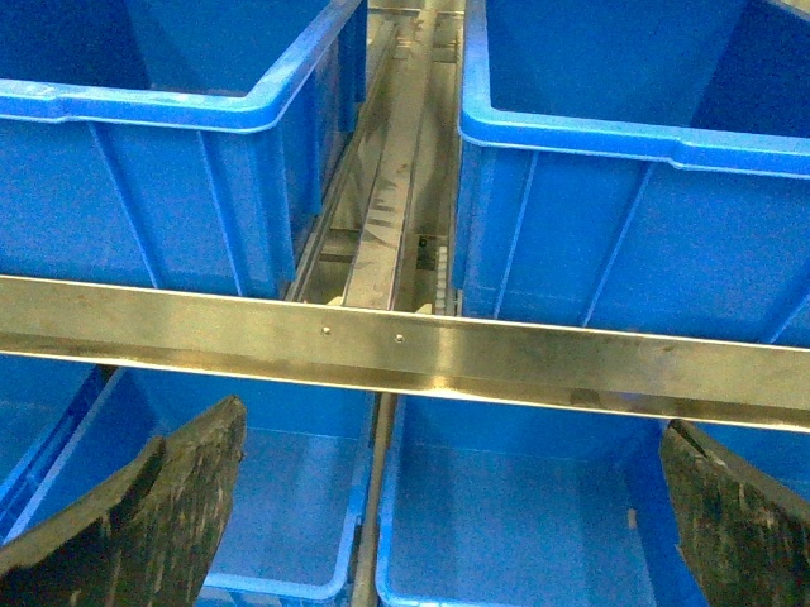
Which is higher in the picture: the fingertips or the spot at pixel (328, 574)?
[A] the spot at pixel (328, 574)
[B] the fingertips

[B]

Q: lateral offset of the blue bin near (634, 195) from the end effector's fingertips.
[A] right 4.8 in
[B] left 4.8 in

[A]

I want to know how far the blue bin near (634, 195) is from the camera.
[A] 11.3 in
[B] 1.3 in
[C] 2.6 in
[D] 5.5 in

[A]

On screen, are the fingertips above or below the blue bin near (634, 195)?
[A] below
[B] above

[A]

